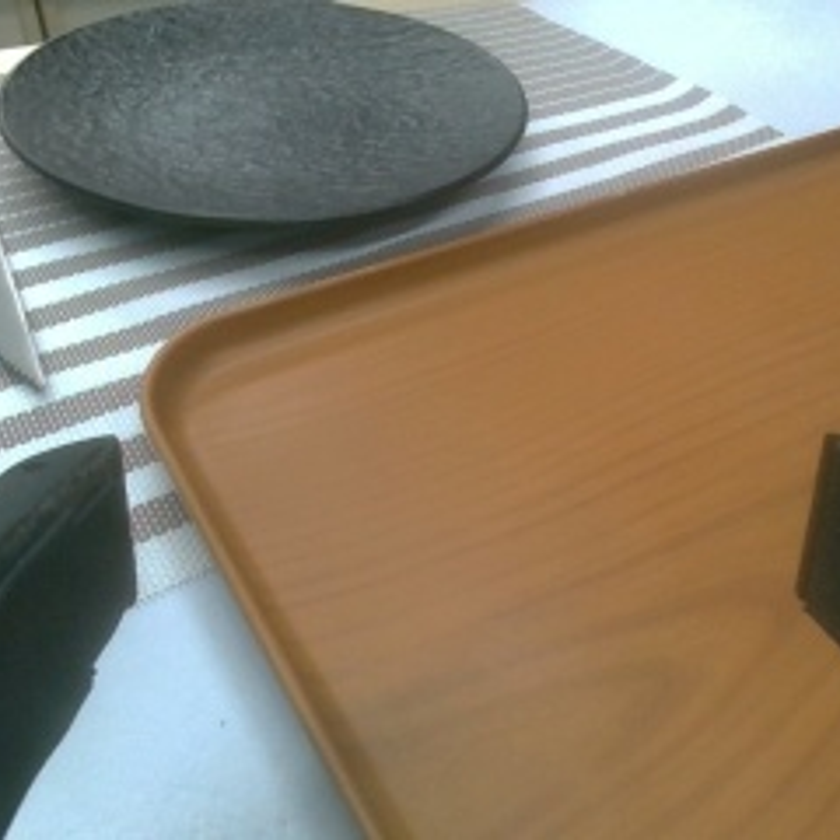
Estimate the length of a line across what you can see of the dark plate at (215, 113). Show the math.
Physical size ≈ 20.1 cm
Edge pixels: (1, 112), (526, 112)
Apparent size = 526 - 1 = 525 px
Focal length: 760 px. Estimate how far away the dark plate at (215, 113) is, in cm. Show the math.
Distance = focal length · physical size / apparent size = 760 · 20.1 / 525 = 29.1 cm
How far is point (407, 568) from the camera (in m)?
0.178
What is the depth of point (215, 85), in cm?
32.9
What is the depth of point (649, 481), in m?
0.201
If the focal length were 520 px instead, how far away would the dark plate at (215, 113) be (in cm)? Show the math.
Distance = focal length · physical size / apparent size = 520 · 20.1 / 525 = 19.9 cm
